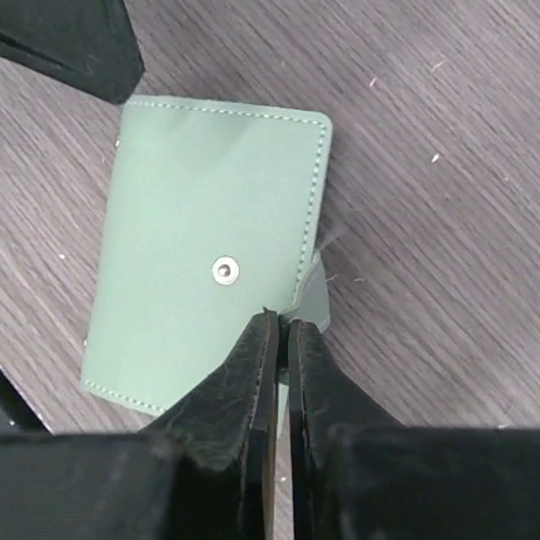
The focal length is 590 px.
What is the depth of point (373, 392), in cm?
20.6
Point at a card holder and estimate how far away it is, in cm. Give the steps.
Pixel: (211, 259)
Endpoints: (101, 244), (325, 276)
Apparent span = sqrt((325 - 101)**2 + (276 - 244)**2) = 226 px
Real span ~ 7.7 cm
Depth = focal length * real span / apparent span = 590 * 7.7 / 226 = 20.1 cm
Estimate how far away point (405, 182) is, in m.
0.206
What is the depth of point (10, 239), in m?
0.224
